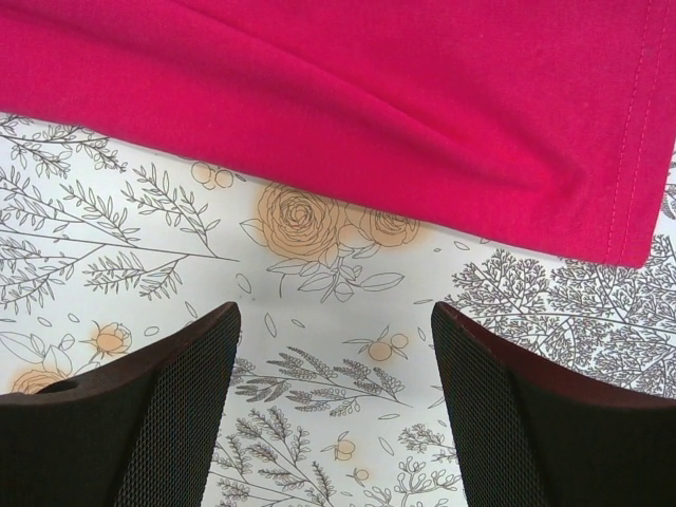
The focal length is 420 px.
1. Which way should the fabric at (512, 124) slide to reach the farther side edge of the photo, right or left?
left
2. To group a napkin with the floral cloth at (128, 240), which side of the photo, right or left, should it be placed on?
left
